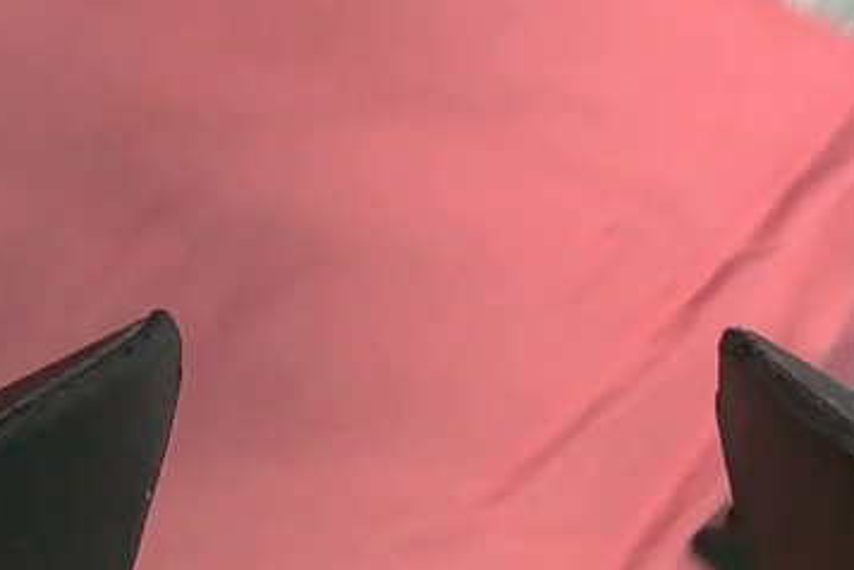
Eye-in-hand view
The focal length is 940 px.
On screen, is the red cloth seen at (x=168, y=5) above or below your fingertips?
above
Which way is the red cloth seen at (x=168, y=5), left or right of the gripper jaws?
left
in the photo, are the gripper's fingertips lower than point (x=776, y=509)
no
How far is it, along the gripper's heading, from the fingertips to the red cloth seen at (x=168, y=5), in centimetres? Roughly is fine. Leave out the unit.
15
